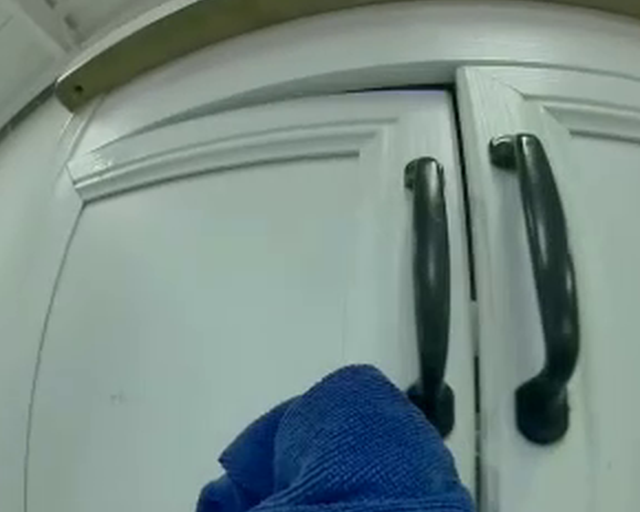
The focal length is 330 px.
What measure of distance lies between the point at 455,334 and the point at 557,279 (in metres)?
0.037

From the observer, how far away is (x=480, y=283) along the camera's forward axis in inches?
4.26

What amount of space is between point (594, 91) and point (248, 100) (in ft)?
0.627

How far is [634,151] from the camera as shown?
4.79 inches

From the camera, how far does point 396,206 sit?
13.8 centimetres

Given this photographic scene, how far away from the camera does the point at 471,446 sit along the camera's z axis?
0.272 ft

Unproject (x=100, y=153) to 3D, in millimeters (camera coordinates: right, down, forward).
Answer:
(-163, -84, 244)

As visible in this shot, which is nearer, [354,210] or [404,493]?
[404,493]

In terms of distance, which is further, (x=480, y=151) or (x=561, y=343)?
(x=480, y=151)

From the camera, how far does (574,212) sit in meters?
0.113

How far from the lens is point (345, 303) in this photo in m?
0.123

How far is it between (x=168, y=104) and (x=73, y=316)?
0.511ft

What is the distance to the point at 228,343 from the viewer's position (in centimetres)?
13.1

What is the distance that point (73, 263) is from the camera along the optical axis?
19.7 cm

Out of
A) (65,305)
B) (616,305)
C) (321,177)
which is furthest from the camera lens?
(65,305)

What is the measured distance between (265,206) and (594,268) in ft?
0.458

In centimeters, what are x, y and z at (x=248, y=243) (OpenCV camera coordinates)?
(-3.2, -0.6, 15.3)

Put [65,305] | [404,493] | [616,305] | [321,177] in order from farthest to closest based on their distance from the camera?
[65,305] → [321,177] → [616,305] → [404,493]

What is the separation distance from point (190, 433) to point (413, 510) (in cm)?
9.5

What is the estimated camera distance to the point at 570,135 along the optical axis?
0.441 feet

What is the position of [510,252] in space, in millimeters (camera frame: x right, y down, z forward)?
(68, -4, 111)

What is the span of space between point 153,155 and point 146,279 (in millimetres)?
91

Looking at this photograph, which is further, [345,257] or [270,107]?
[270,107]
